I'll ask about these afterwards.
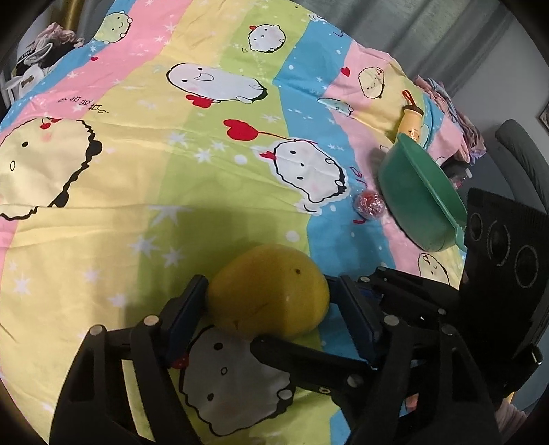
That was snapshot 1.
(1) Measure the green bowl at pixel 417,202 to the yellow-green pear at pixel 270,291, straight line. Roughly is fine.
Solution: Around 22 cm
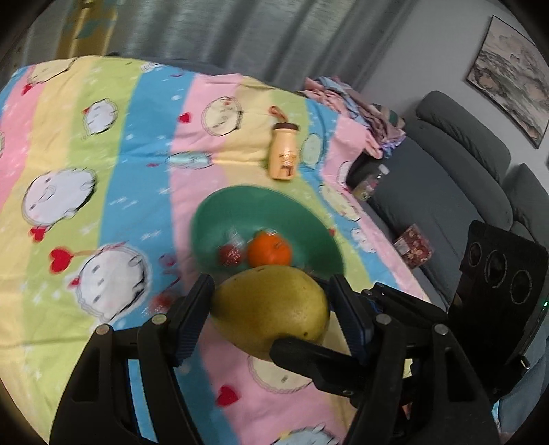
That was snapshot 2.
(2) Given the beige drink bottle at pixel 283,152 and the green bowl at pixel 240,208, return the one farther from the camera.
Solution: The beige drink bottle
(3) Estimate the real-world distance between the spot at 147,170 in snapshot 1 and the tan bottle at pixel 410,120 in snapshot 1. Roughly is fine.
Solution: Around 60 cm
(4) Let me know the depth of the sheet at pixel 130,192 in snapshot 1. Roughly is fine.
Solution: Around 13 cm
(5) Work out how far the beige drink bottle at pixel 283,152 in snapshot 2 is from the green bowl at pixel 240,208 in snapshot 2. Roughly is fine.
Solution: Around 23 cm
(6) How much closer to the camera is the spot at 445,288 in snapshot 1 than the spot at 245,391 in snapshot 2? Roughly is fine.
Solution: 6 cm
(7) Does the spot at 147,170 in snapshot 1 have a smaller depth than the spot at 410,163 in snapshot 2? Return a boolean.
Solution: True
